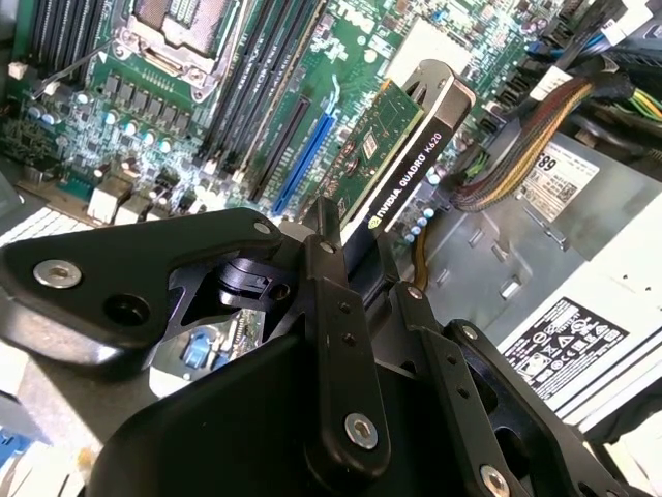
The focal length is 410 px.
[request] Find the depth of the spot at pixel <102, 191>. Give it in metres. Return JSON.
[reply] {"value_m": 0.297}
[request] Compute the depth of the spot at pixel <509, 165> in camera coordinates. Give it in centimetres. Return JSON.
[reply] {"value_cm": 24.0}
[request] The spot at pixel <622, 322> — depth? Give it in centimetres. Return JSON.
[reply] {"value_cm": 21.4}
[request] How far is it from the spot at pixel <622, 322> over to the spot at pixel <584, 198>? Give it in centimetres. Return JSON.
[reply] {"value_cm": 6.8}
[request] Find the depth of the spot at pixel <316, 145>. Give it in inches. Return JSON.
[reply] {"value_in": 12.2}
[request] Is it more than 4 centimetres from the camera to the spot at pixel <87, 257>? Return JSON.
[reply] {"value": true}
